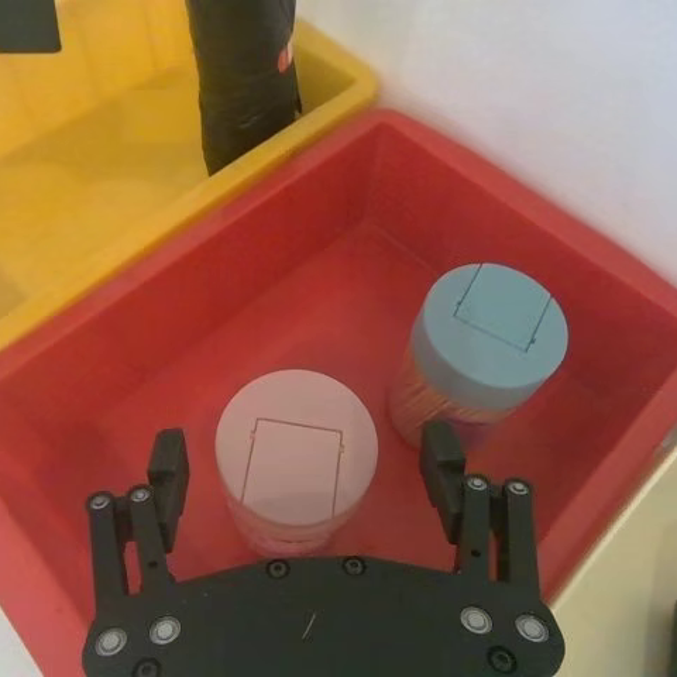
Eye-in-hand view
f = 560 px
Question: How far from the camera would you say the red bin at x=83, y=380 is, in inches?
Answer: 9.0 inches

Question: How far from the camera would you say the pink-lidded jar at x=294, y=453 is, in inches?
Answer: 6.5 inches

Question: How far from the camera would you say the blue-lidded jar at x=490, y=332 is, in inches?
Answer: 7.3 inches

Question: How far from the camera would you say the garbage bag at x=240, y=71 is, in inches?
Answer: 9.4 inches

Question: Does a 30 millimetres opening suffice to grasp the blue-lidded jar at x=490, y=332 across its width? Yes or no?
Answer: No

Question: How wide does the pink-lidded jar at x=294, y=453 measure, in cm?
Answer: 4.8 centimetres

